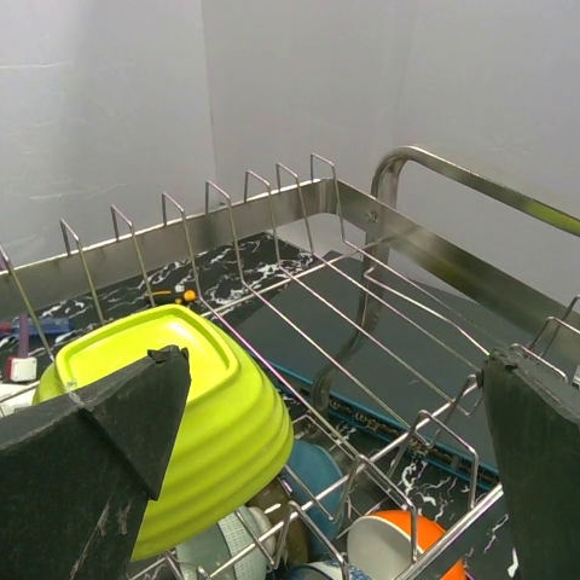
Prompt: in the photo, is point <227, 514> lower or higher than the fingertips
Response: lower

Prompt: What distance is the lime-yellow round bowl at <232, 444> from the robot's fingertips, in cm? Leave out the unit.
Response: 7.8

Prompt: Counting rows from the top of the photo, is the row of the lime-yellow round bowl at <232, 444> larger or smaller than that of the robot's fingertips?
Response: larger

